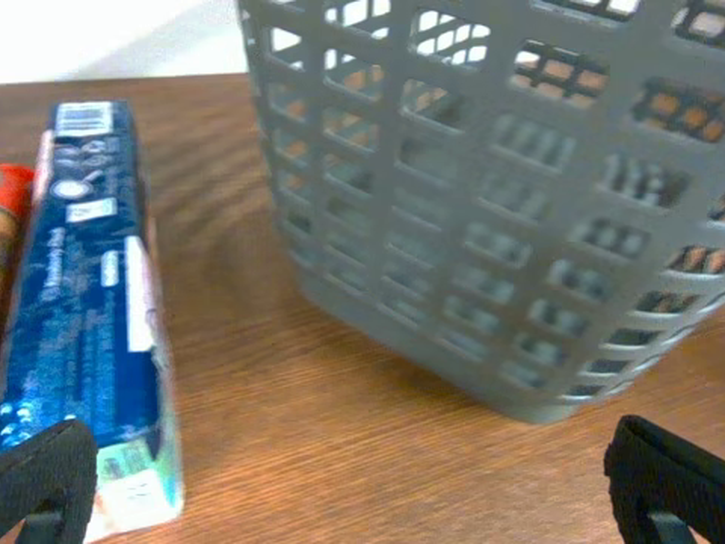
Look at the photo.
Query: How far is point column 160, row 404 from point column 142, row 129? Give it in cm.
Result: 36cm
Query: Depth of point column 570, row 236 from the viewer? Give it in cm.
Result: 17cm
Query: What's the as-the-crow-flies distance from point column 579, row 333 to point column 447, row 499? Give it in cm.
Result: 10cm
